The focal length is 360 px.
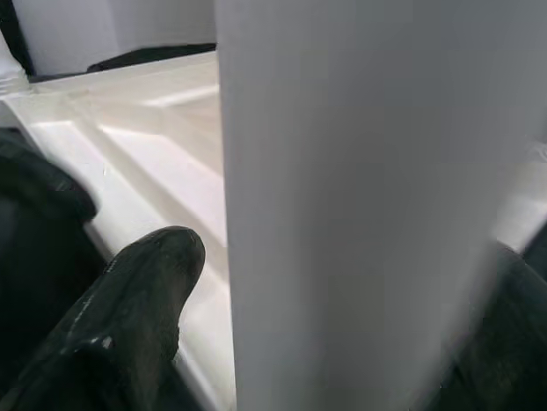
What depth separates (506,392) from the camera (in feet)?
0.217

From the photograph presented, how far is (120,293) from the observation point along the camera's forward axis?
0.063 meters

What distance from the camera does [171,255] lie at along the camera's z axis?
8.0cm

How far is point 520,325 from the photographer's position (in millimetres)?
65

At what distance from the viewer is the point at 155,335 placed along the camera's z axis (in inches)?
2.62

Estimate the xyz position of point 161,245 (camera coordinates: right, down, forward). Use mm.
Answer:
(-24, 9, 77)

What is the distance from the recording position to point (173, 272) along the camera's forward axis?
79 millimetres

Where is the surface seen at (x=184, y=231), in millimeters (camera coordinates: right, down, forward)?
(-22, 6, 89)

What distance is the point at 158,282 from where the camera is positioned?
0.238 ft

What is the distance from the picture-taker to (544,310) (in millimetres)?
64

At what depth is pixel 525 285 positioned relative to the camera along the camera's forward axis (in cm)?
6.8
